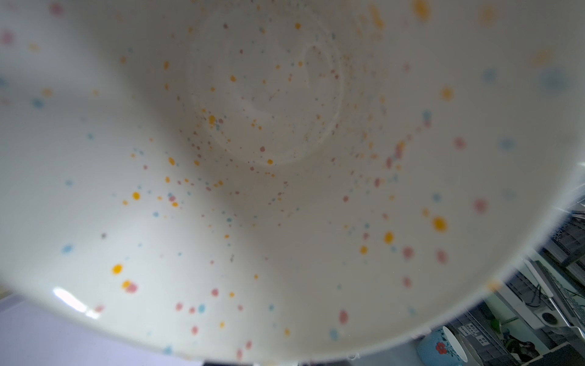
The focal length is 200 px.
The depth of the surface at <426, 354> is 52.8 cm.
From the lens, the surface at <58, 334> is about 20.5 cm away.
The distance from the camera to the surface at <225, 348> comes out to 5.1 cm.
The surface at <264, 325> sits 5.4 cm from the camera.
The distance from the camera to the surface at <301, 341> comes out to 5.2 cm.
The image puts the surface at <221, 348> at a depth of 5.1 cm.
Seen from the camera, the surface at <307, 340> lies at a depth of 5.2 cm.
